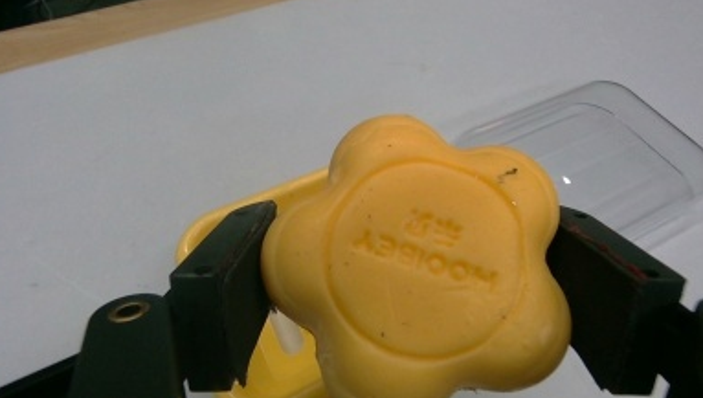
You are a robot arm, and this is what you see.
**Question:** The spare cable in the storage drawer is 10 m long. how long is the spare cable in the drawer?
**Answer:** The spare cable is 10 m long.

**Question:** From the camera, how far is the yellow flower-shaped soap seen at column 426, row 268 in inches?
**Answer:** 2.5 inches.

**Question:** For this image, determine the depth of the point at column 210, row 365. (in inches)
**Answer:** 2.7 inches.

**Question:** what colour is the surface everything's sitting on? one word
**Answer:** White

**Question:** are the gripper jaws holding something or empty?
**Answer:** holding something

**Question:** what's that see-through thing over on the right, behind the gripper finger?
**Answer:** It's a clear plastic lid or tray with rounded corners.

